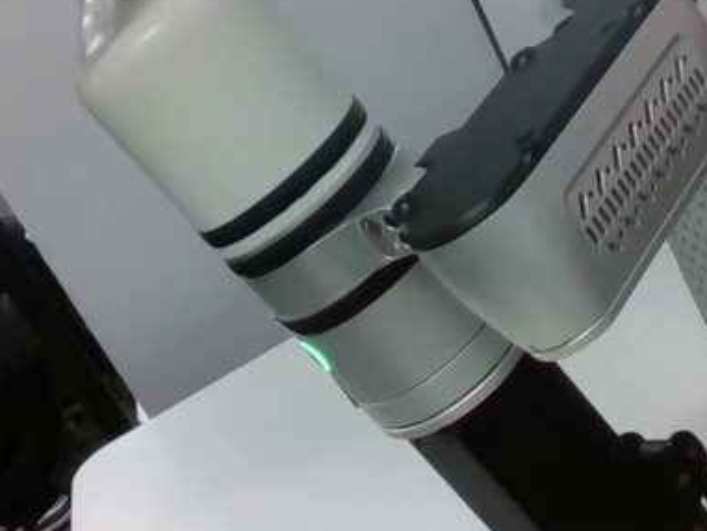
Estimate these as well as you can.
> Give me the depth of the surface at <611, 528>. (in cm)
33.5 cm
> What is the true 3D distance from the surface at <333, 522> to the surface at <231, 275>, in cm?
35.3 cm
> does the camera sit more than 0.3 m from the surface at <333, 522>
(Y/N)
Y
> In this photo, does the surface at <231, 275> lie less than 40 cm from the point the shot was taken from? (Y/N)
N
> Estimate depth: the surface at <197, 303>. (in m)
0.904 m
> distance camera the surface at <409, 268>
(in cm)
31.0 cm
